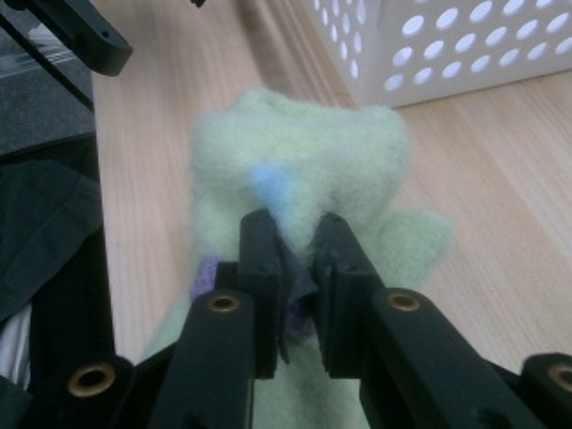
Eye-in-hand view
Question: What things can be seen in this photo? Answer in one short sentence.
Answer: A fuzzy pale green plush item, black gripper fingers, a white basket with holes and a wooden tabletop are in view.

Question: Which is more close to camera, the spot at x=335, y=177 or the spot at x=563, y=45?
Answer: spot at x=335, y=177

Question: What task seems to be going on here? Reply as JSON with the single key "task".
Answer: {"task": "grasping a fuzzy green plush item with the gripper"}

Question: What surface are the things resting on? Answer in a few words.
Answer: A light wooden tabletop

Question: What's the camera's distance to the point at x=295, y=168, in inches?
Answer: 3.9

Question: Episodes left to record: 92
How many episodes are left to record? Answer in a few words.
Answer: 92 episodes

